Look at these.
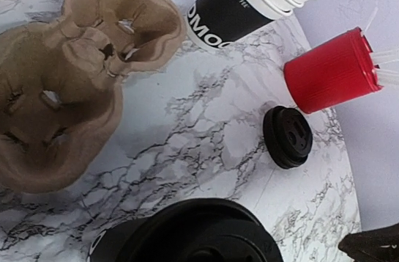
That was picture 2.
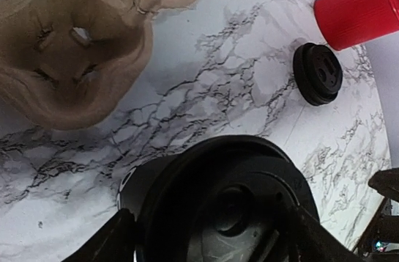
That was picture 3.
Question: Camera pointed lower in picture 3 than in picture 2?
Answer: Yes

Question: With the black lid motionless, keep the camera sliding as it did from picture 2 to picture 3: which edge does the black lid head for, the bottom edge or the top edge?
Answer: The top edge

